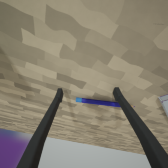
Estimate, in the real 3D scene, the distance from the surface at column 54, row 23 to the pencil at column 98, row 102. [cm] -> Approximately 13.9 cm.
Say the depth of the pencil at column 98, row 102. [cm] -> It's roughly 15.4 cm from the lens.
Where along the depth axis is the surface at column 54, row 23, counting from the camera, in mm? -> The depth is 78 mm.
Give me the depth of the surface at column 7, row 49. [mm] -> Approximately 102 mm.
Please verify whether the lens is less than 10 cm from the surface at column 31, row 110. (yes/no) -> No.
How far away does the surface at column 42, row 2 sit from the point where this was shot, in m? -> 0.069 m, roughly.
